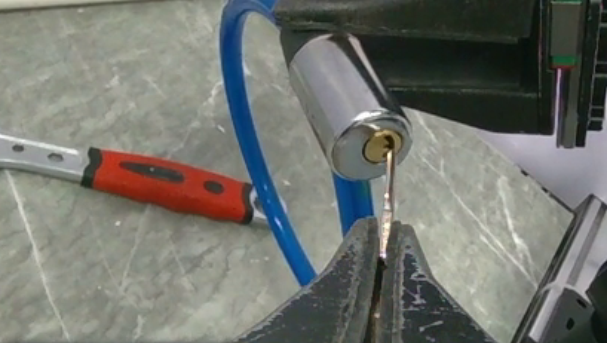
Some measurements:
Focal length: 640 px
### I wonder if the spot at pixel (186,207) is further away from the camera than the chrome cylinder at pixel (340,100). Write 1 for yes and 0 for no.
1

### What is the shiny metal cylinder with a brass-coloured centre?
A lock cylinder

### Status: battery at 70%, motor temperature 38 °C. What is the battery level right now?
The battery is at 70%.

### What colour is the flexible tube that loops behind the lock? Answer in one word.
Blue

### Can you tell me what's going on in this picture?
A gripper's dark jaws hold a thin metal piece up to the keyhole of a shiny lock, with a tool and a looping tube nearby on a grey marbled surface.

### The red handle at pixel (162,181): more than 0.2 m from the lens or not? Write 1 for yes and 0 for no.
1

